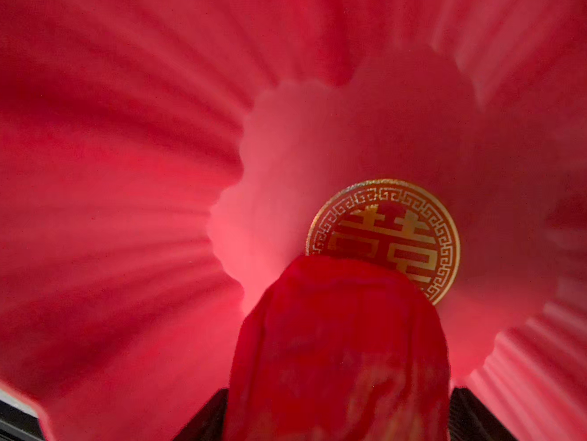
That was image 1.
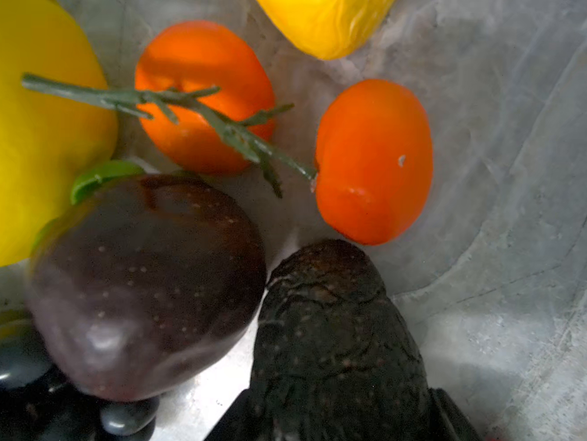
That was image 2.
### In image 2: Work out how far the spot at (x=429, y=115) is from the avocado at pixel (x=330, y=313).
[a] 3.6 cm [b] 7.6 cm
[b]

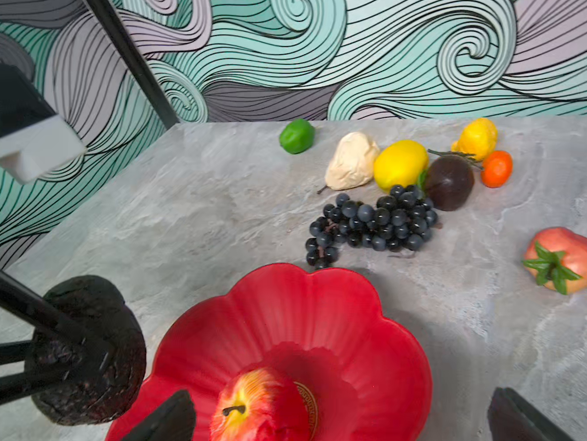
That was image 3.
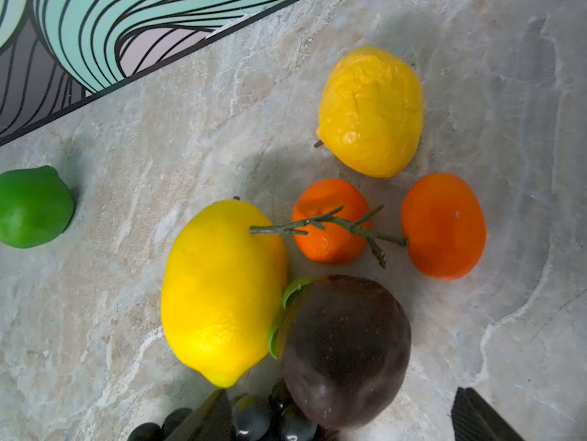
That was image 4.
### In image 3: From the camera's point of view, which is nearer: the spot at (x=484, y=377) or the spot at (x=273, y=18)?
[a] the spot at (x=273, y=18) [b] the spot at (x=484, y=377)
[b]

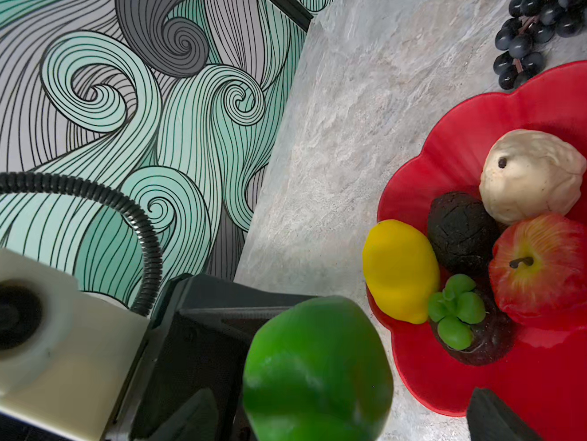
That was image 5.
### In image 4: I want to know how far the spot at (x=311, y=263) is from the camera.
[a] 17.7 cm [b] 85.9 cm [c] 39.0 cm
[a]

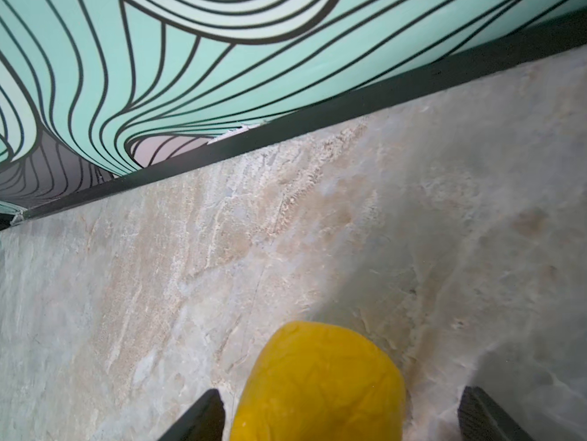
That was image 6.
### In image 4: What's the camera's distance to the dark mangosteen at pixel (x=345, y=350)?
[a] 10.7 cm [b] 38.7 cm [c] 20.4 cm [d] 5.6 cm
[a]

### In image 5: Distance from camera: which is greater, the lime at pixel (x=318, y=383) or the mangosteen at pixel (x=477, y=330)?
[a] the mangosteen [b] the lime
[a]

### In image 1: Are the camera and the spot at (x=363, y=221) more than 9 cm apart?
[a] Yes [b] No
[a]

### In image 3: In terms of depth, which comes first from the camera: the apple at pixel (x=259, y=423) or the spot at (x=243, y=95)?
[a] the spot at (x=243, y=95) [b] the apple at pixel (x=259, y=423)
[b]

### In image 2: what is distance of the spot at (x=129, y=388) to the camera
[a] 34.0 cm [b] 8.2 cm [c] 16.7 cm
[b]

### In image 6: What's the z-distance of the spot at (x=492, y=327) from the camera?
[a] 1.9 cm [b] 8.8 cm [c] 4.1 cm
[b]

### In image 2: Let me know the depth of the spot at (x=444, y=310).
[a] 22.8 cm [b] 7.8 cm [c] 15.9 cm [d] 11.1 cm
[d]

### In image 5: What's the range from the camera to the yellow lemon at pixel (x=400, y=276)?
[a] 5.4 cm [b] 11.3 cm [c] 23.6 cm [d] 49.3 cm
[c]

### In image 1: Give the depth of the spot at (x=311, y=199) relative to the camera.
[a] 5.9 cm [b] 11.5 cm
[b]

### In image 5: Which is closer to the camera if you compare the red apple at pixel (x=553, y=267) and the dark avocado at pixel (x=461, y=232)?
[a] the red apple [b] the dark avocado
[a]

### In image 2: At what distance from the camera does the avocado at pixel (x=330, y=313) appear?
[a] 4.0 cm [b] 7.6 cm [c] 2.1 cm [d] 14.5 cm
[b]

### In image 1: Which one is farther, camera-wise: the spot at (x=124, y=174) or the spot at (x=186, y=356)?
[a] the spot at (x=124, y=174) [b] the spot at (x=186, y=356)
[b]

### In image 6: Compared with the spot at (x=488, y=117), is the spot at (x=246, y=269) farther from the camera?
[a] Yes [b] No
[a]

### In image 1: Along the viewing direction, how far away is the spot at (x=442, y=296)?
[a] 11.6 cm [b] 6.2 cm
[a]

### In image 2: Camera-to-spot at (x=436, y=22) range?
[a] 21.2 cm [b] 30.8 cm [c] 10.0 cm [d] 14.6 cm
[c]

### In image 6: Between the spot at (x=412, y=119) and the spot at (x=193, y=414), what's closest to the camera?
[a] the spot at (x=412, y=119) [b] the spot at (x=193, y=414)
[b]

